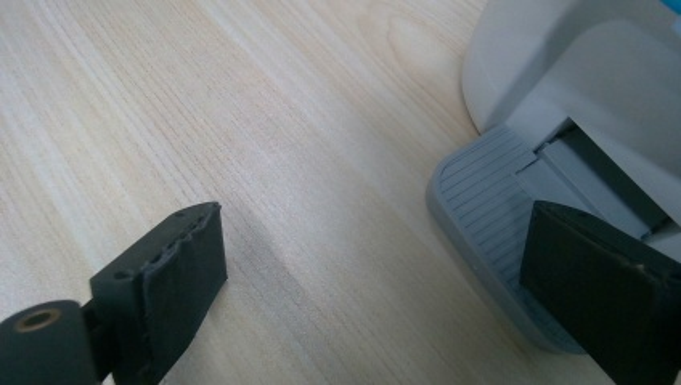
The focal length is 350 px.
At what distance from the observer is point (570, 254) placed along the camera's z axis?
0.244 feet

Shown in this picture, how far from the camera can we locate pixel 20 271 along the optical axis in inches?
3.83

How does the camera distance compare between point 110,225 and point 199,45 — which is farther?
point 199,45

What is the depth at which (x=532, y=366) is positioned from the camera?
0.337ft

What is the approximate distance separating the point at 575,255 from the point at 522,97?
0.060 m

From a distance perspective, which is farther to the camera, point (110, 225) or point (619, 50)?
point (110, 225)

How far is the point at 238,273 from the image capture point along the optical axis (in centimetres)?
10.4

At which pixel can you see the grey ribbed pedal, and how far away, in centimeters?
[497, 217], 10.9 centimeters

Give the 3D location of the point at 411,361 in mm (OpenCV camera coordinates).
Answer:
(21, 49, 99)

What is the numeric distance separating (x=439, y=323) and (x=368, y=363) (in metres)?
0.025

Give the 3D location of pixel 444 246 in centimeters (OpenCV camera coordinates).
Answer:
(3.5, 1.8, 11.6)

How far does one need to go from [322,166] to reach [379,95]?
41mm

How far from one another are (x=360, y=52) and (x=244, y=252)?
0.322 feet

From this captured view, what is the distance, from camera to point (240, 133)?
126mm

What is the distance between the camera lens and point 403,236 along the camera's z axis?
116mm

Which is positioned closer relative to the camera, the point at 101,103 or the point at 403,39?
the point at 101,103

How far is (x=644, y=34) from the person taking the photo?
7.8 centimetres

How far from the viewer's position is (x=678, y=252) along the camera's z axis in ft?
0.318
